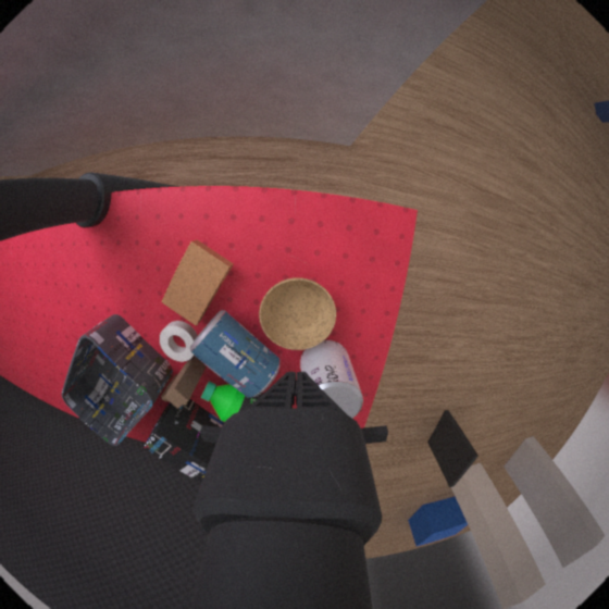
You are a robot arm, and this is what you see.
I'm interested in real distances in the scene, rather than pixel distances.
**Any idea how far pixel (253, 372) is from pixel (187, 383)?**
107 millimetres.

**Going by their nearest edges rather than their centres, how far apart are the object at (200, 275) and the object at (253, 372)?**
12 millimetres.

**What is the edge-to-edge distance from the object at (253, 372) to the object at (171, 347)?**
10 millimetres.

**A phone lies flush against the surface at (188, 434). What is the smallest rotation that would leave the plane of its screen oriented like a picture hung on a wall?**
0°.

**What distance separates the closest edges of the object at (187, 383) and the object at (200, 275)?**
66 millimetres.

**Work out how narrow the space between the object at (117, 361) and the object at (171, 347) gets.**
27 millimetres.

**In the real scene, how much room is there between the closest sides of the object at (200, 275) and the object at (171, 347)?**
20 millimetres.

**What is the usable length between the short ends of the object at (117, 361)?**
231 millimetres.

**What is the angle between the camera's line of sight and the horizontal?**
70°.

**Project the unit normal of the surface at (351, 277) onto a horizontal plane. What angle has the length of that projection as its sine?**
0°.

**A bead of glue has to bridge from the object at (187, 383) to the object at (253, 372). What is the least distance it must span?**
38 millimetres.

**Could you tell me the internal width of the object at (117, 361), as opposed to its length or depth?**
147 millimetres.

